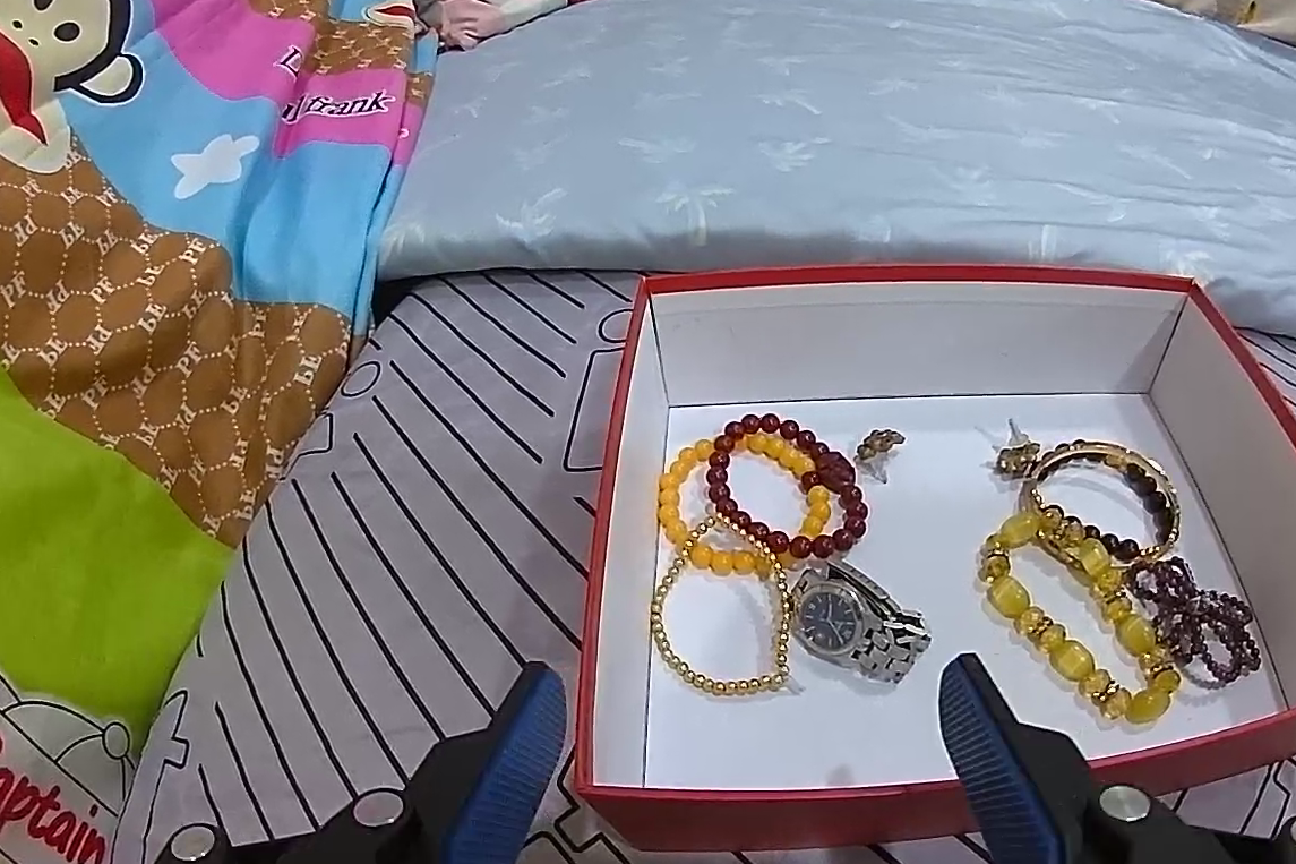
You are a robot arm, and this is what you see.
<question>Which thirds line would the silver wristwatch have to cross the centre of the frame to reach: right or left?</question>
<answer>left</answer>
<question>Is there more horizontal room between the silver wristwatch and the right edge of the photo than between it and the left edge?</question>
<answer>no</answer>
